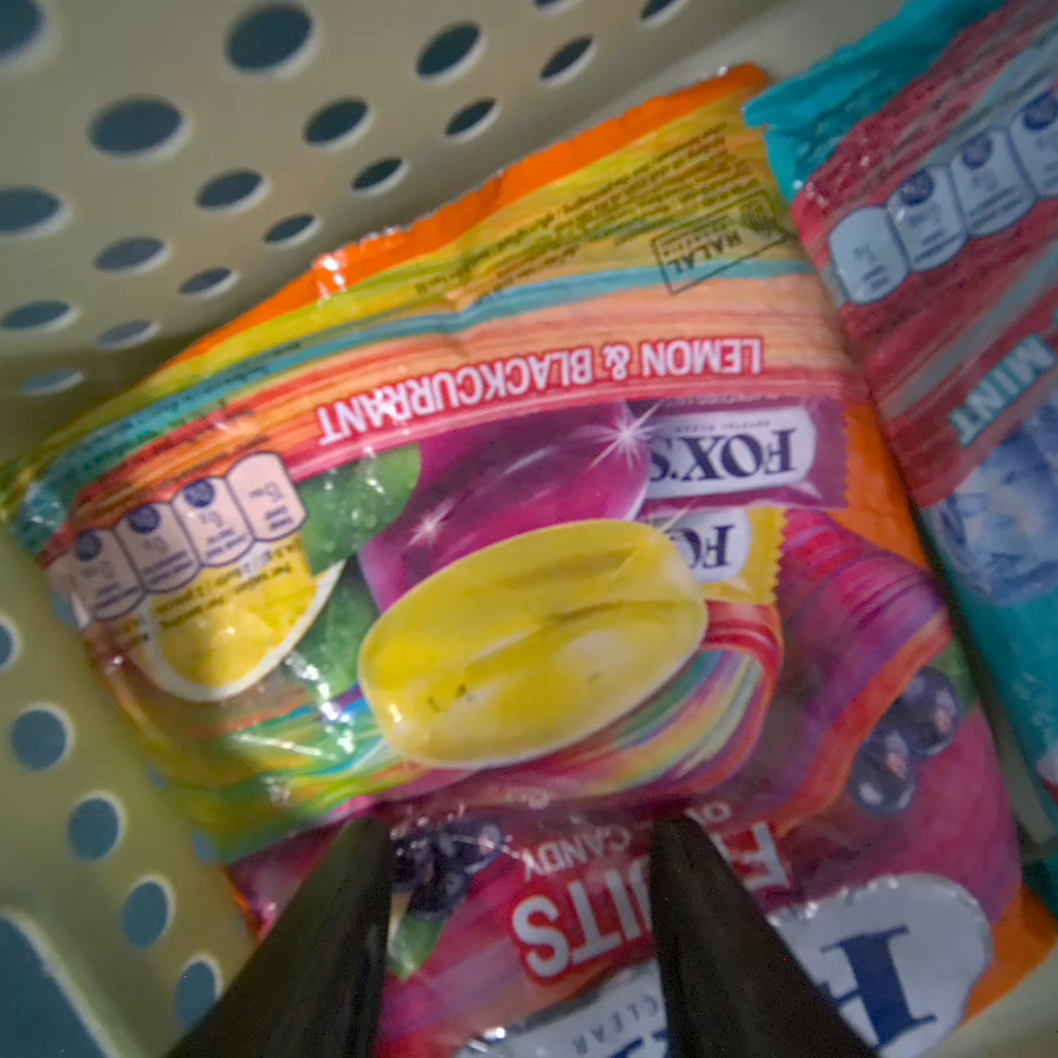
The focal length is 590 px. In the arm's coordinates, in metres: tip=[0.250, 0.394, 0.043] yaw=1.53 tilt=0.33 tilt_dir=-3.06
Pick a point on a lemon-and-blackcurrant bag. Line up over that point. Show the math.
Lemon-and-blackcurrant bag: pixel (515, 569)
Going straight down, the gripper lands at: (512, 855)
Gap right in the image ≈ 0.000 m
Gap up in the image ≈ 0.043 m
Image right, in the arm's axes = (cos(yaw), sin(yaw)) = (cos(1.53), sin(1.53)) = (0.041, 0.999)
Image up, in the arm's axes = (-sin(yaw), cos(yaw)) = (-0.999, 0.041)
Move = gap right * image right + gap up * image up = 0.000 * (0.041, 0.999) + 0.043 * (-0.999, 0.041) = (-0.043, 0.002) m
Target = tip + move = (0.250, 0.394) + (-0.043, 0.002) = (0.207, 0.396) m
Distance to move = sqrt((-0.043)^2 + 0.002^2) = 0.043 m
Lined up before moving (within 0.02 m)? 0.043 >= 0.02, so no
